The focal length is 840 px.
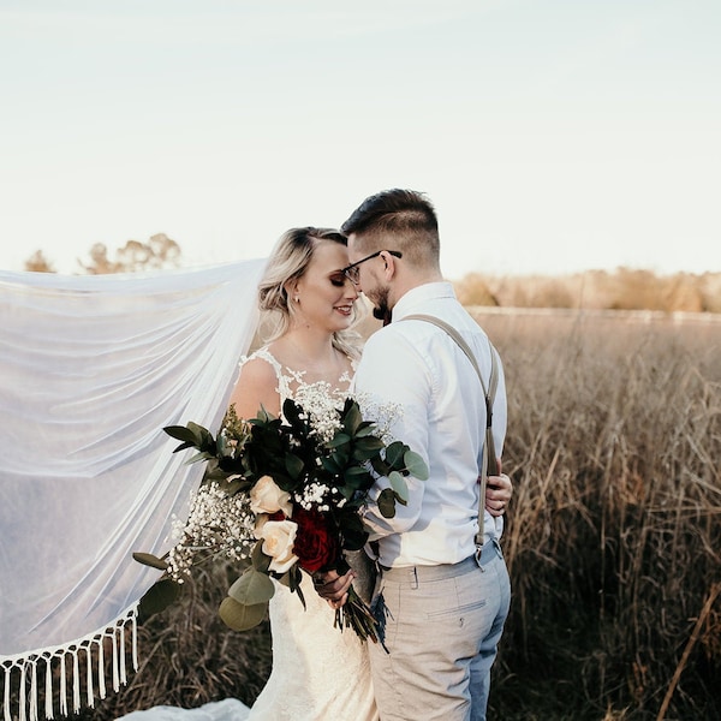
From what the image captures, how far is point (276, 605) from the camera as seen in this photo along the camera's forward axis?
10.1ft

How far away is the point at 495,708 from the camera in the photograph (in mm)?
4598

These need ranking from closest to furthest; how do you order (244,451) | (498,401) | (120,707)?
(244,451)
(498,401)
(120,707)

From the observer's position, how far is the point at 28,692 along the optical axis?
15.3 ft

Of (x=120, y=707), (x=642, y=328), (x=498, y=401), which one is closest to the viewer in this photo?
(x=498, y=401)

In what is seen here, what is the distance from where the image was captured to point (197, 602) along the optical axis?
16.4ft

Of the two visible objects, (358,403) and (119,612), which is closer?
(358,403)

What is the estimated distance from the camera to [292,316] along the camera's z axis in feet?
11.5

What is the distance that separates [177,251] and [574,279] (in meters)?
3.95

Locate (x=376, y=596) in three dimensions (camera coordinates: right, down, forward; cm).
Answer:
(5, 70, 251)

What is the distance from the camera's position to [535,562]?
5.18 metres

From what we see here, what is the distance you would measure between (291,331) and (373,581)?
1309 millimetres

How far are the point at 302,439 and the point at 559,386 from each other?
3.67 m

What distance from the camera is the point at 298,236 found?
3.48 metres

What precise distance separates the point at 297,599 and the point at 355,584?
0.60 metres

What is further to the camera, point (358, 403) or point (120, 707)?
point (120, 707)

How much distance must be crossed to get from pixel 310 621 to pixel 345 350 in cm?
126

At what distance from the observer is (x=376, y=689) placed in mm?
2549

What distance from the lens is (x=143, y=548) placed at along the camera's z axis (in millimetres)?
2875

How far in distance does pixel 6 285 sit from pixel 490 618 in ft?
6.40

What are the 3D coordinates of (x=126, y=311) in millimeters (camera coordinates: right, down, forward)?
(-860, -179, 3107)

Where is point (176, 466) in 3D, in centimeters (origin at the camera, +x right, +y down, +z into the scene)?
(-65, 37, 296)

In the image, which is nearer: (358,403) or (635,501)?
(358,403)
